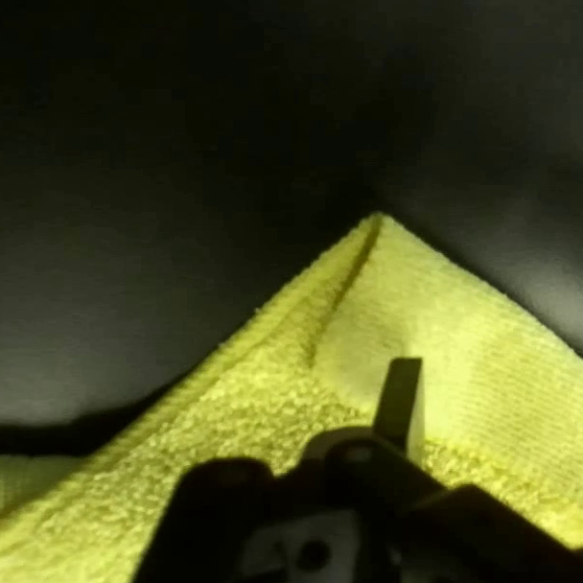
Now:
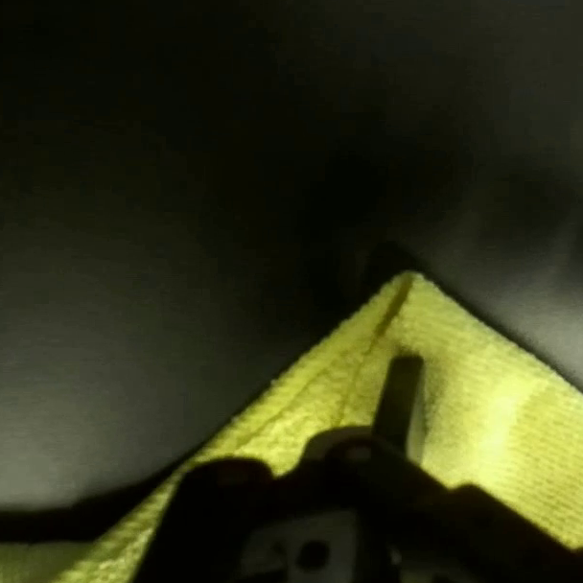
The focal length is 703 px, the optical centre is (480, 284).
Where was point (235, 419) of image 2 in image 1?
[222, 345]
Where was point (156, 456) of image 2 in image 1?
[150, 376]
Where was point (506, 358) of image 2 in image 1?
[473, 300]
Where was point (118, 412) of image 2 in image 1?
[112, 337]
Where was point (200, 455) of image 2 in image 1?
[188, 380]
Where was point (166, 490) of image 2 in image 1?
[156, 410]
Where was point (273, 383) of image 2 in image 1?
[257, 311]
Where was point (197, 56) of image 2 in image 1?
[186, 0]
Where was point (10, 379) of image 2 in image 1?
[12, 301]
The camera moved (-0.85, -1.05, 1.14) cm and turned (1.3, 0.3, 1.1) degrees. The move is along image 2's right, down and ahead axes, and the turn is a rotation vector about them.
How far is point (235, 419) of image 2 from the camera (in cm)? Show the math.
In image 1: (222, 345)
Lens distortion: small
Corrected for the turn = (222, 345) rotated by (-1.3, -0.3, -1.1) degrees = (219, 366)
Parallax in y = 366 − 419 = -53 px
Pixels from centre = 366 − 284 = 82 px
Depth = (focal length × move down − pixels from centre × move ahead) / parallax = (703 × (-1.05) − 82 × 1.14) / (-53) = (-738.15 − 93.48) / (-53) = -831.63 / (-53) = 15.7 cm
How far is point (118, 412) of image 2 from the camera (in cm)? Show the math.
In image 1: (112, 337)
Lens distortion: small
Corrected for the turn = (112, 337) rotated by (-1.3, -0.3, -1.1) degrees = (108, 360)
Parallax in y = 360 − 412 = -52 px
Pixels from centre = 360 − 284 = 76 px
Depth = (focal length × move down − pixels from centre × move ahead) / parallax = (703 × (-1.05) − 76 × 1.14) / (-52) = (-738.15 − 86.64) / (-52) = -824.79 / (-52) = 15.9 cm
